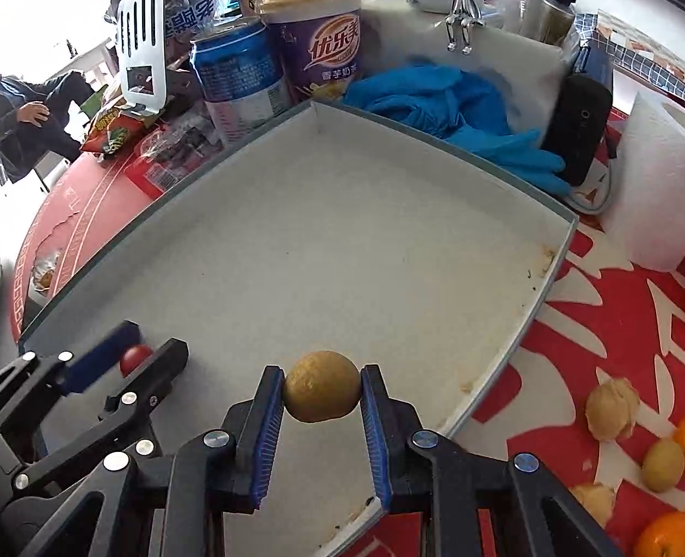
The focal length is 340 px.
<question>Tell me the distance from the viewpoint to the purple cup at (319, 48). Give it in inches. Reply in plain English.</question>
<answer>In camera coordinates, the purple cup at (319, 48) has a depth of 7.7 in.</answer>
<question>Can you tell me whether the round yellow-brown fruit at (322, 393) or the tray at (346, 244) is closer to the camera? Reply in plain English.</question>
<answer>For the round yellow-brown fruit at (322, 393) versus the tray at (346, 244), closer to the camera is the round yellow-brown fruit.</answer>
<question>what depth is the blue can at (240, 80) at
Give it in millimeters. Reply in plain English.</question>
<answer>Along the camera's viewing axis, the blue can at (240, 80) is 190 mm out.</answer>
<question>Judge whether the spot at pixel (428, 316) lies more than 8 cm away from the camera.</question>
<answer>Yes.</answer>
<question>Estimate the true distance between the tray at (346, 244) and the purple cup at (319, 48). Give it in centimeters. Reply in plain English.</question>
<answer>The Euclidean distance from the tray at (346, 244) to the purple cup at (319, 48) measures 14.4 cm.</answer>
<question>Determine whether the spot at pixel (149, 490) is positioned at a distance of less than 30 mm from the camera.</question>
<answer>No.</answer>
